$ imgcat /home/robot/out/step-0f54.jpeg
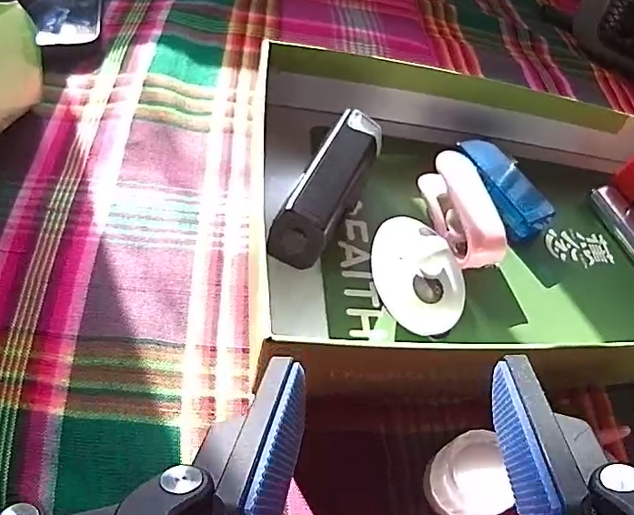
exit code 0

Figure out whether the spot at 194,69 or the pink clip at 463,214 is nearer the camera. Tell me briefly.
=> The nearer one is the pink clip at 463,214.
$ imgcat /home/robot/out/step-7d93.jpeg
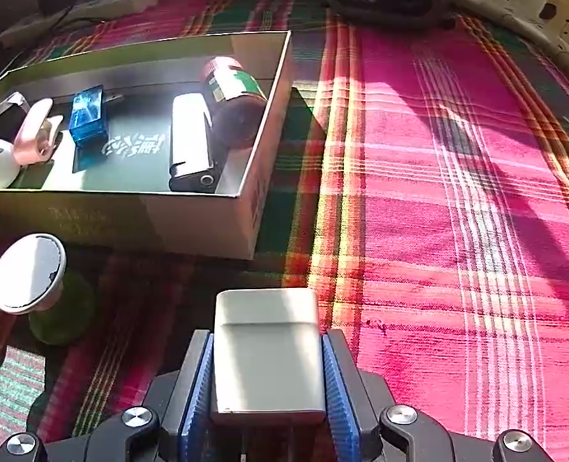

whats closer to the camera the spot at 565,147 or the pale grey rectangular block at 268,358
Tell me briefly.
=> That would be the pale grey rectangular block at 268,358.
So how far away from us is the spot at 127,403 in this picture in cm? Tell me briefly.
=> 11.7 cm or so.
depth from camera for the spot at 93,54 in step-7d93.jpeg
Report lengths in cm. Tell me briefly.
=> 23.9 cm.
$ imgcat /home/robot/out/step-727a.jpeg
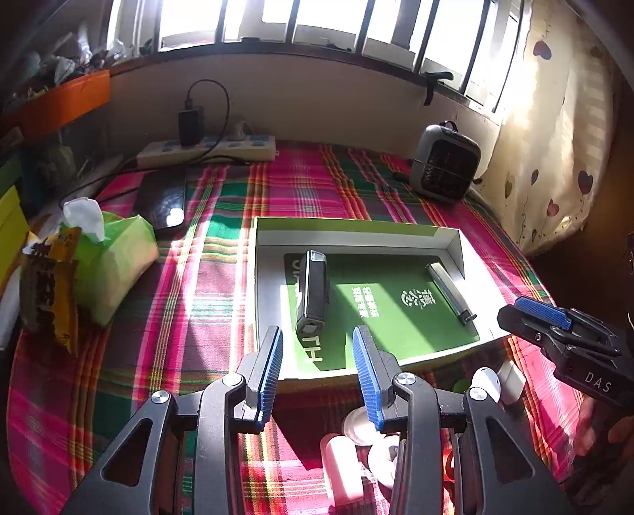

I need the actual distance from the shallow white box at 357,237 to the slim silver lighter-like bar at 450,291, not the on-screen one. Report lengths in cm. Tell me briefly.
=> It's about 11.4 cm.
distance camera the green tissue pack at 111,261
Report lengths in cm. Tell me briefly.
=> The depth is 14.3 cm.
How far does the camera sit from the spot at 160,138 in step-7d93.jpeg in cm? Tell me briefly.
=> 21.2 cm from the camera.
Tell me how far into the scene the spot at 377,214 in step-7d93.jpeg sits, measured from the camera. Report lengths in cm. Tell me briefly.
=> Close to 16.6 cm.
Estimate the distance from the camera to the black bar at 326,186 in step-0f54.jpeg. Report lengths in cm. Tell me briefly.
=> Around 19.3 cm.
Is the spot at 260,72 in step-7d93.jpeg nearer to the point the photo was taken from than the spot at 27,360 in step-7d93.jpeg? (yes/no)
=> no
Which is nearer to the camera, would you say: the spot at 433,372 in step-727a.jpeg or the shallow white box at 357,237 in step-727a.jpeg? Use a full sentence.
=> The spot at 433,372 in step-727a.jpeg is closer to the camera.
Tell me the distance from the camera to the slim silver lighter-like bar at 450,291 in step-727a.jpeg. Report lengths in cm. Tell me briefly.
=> I'd say 22.5 cm.
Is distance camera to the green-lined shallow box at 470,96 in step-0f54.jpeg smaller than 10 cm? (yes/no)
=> no
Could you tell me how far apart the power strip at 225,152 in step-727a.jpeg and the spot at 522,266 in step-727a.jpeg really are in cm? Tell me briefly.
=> Somewhere around 55.0 cm.
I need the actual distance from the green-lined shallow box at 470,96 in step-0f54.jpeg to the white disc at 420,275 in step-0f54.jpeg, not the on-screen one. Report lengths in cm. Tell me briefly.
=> My estimate is 11.8 cm.
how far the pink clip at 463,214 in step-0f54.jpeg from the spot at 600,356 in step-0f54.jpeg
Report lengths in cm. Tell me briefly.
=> About 7.5 cm apart.
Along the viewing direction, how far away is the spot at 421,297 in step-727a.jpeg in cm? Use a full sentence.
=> The camera is 22.7 cm from the spot at 421,297 in step-727a.jpeg.
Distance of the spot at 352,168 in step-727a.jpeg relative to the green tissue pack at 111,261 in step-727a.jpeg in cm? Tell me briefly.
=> I get 40.1 cm.
